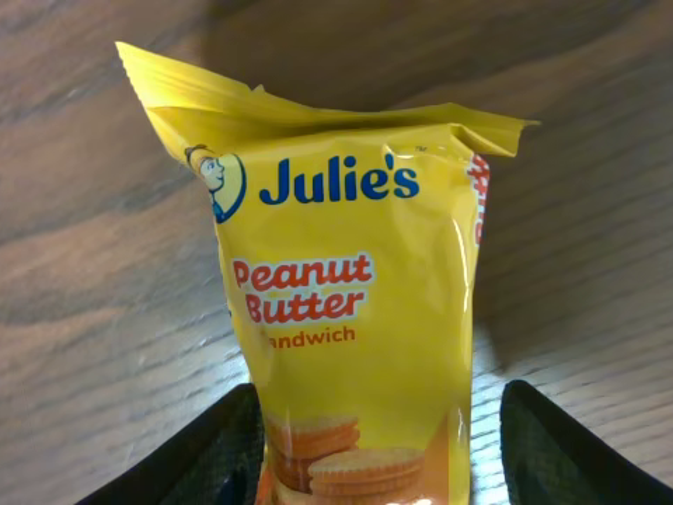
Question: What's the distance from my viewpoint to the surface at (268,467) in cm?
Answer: about 8.7 centimeters

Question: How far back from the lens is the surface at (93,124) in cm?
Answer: about 10.3 centimeters

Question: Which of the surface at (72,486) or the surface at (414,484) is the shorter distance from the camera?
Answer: the surface at (414,484)

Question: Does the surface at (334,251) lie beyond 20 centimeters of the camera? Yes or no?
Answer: no

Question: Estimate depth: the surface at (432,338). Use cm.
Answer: about 7.9 centimeters

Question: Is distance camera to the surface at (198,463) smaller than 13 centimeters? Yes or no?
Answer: yes

